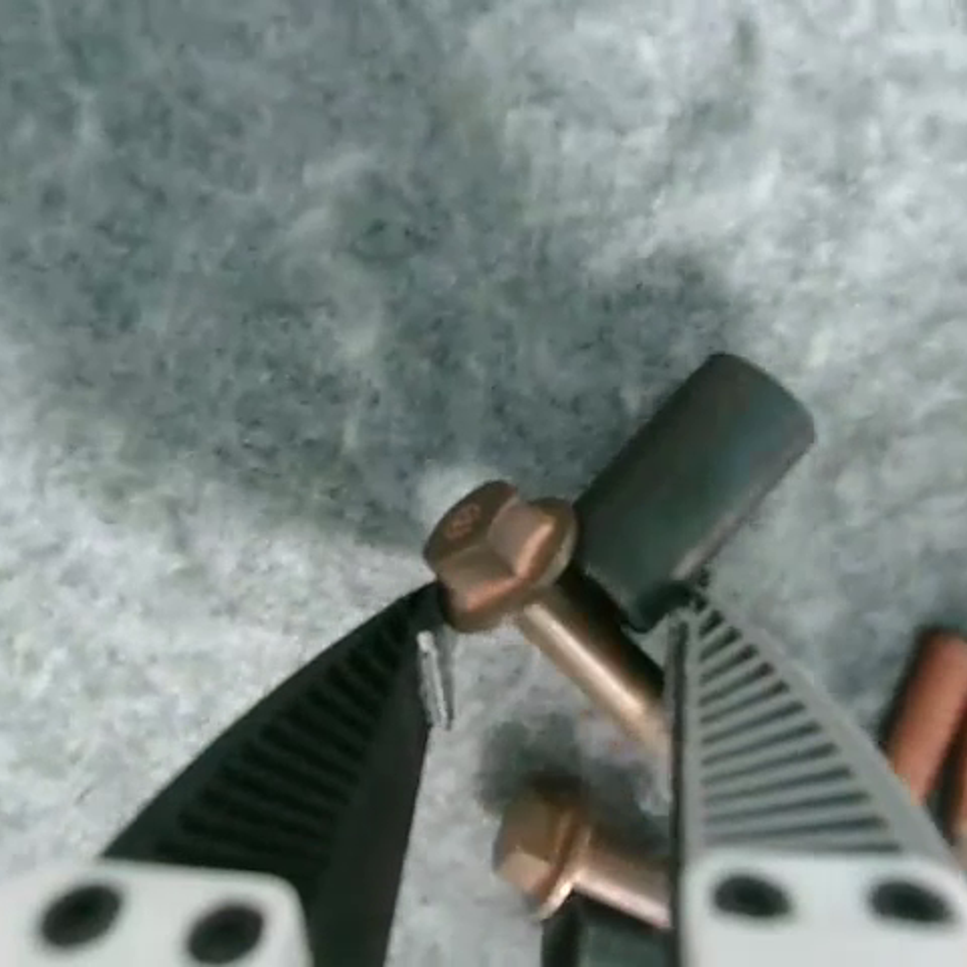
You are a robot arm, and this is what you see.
**What distance separates the copper-coloured hex-head bolt near column 500, row 555 from the camera (meters)?**
About 0.101 m

**What distance separates the dark cylindrical sleeve near column 696, row 478 from the camera (meters)?**
About 0.115 m

**Does the dark cylindrical sleeve near column 696, row 478 measure less than 0.04 m from side to side? Yes or no?**
Yes

